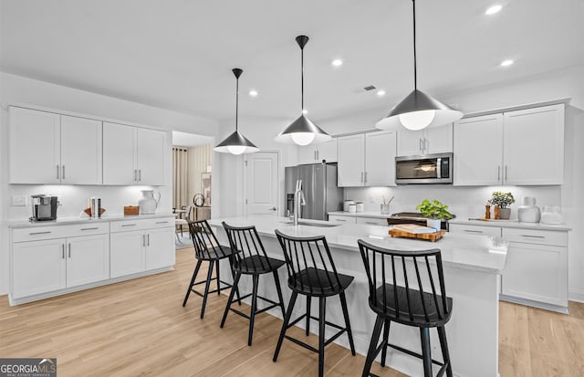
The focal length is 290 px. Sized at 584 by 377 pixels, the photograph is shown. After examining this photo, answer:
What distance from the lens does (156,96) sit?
4.32 m

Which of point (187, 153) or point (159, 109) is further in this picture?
point (187, 153)

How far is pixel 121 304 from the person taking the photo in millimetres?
3279

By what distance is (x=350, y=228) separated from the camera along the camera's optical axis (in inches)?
115

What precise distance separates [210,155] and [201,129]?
2.74 metres

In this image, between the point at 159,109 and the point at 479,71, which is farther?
the point at 159,109

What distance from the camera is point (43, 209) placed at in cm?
353

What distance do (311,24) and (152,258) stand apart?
388cm

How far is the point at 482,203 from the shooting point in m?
4.03

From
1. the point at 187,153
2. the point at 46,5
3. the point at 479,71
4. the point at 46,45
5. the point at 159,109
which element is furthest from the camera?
the point at 187,153

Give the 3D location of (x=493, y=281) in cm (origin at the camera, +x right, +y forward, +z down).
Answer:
(118, 168, 55)

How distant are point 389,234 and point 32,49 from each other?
3.94m

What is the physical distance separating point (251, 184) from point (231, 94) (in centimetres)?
191

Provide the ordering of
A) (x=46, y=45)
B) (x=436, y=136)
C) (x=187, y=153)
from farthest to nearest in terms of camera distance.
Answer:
(x=187, y=153) → (x=436, y=136) → (x=46, y=45)

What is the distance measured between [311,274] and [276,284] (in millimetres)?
624

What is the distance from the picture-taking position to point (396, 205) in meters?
4.86

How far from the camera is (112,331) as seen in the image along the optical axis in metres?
2.65

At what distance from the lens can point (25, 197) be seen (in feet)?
11.9

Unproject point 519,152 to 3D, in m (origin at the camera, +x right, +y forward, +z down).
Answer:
(2.81, 3.53, -0.44)

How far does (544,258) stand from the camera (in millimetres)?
3143

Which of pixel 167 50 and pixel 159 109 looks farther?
pixel 159 109

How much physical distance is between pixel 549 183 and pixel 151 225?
528 centimetres

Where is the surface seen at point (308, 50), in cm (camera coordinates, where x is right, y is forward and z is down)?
(17, 294, -141)
